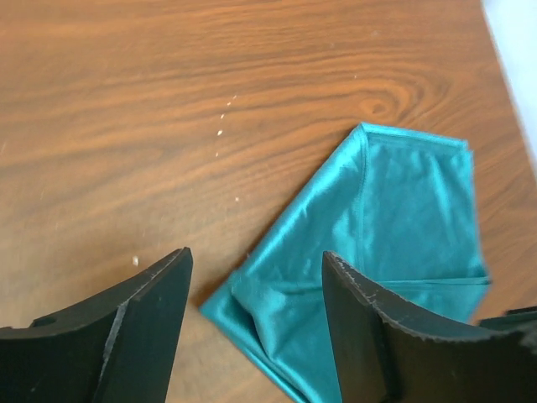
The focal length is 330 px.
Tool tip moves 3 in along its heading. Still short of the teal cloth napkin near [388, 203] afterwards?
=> yep
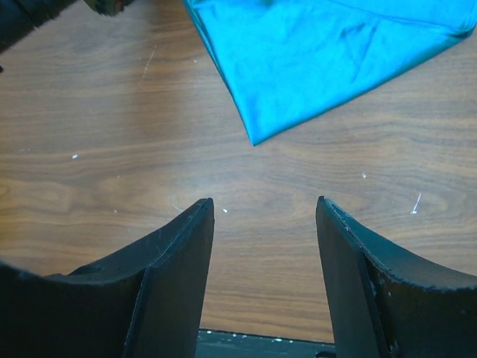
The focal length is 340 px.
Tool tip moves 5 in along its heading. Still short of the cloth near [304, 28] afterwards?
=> yep
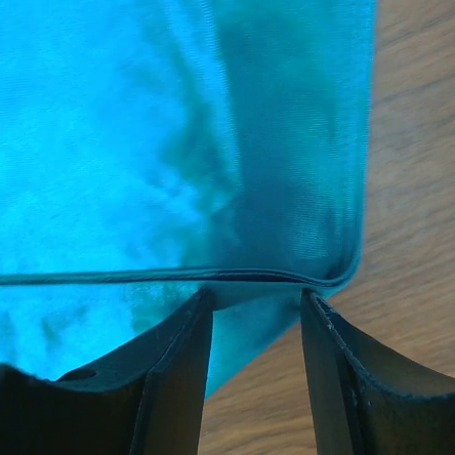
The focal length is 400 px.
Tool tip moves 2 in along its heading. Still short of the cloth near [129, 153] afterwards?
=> nope
